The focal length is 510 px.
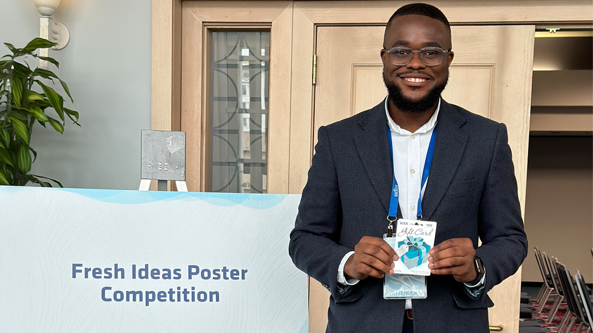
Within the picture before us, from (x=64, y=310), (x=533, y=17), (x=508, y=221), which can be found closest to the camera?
(x=508, y=221)

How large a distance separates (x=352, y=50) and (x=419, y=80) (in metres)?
1.37

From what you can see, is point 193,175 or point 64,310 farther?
point 193,175

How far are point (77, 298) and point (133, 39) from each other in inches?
55.2

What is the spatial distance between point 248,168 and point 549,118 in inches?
255

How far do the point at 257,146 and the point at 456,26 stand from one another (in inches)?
47.0

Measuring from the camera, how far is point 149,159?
1.96 m

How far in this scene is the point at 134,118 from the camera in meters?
2.68

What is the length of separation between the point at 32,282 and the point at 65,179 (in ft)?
3.22

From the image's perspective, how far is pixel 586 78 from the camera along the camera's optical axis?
7.45m

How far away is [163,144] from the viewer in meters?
1.96

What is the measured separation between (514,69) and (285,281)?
157 cm

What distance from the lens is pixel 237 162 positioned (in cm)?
280

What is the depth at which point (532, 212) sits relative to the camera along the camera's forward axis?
923 cm

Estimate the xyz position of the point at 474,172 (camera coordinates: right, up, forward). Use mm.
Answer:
(445, -16, 1276)

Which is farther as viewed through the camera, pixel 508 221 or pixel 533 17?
pixel 533 17

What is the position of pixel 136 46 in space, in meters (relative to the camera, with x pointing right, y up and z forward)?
(-0.83, 0.63, 2.66)

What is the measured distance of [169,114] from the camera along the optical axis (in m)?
2.63

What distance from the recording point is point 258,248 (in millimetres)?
1933

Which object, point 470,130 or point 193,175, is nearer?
point 470,130

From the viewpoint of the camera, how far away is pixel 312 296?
2.69 meters

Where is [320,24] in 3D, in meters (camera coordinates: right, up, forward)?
(0.12, 0.74, 2.64)

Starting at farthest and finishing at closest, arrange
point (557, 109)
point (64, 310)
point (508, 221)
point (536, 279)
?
point (536, 279)
point (557, 109)
point (64, 310)
point (508, 221)
